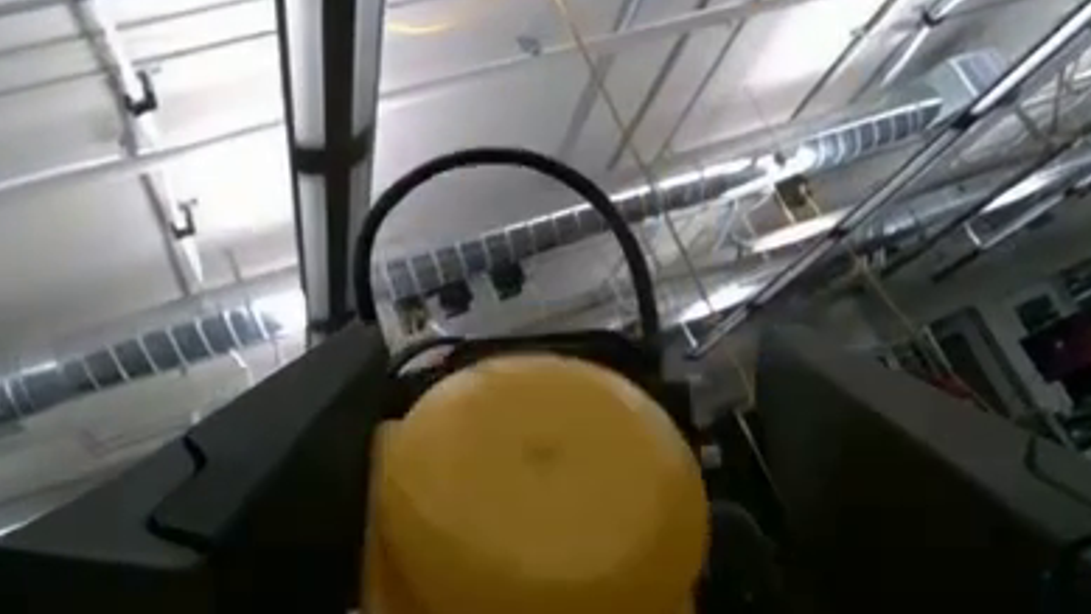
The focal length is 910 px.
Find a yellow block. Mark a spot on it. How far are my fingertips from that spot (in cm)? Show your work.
Where the fingertips would meet: at (568, 359), depth ≈ 10.9 cm
Yellow block: at (537, 534), depth ≈ 7.3 cm
Ahead = object depth - fingertip depth = 7.3 - 10.9 = -3.6 cm
Right of the fingertips ≈ -0.6 cm
Down from the fingertips ≈ 0.8 cm
Straight-line distance = sqrt(ahead^2 + right^2 + down^2) = sqrt((-3.6)^2 + (-0.6)^2 + 0.8^2) = 3.7 cm
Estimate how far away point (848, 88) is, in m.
4.80
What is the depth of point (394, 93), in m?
3.37
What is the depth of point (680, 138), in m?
4.63
